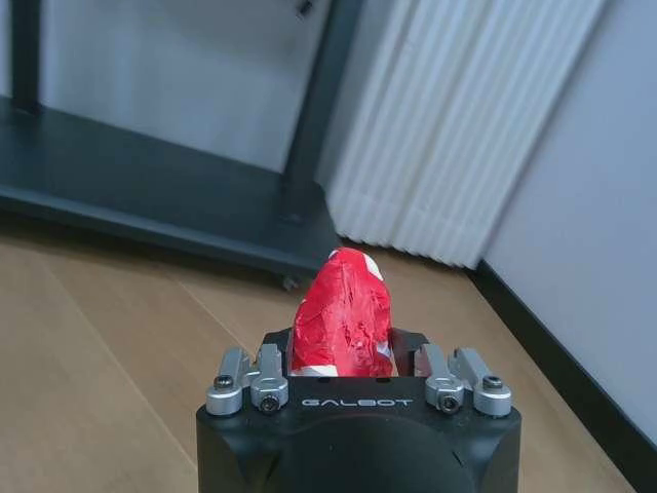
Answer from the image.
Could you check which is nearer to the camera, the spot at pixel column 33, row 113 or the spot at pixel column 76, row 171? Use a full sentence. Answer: For the spot at pixel column 33, row 113 versus the spot at pixel column 76, row 171, closer to the camera is the spot at pixel column 76, row 171.
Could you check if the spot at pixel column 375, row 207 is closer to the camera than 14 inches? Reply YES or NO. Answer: NO
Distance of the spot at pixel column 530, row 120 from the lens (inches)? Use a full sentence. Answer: Measured from the camera, the spot at pixel column 530, row 120 is 31.0 inches away.
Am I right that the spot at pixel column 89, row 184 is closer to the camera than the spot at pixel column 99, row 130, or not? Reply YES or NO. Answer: YES
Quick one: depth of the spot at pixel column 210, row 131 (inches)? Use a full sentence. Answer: The estimated depth of the spot at pixel column 210, row 131 from the camera is 35.9 inches.
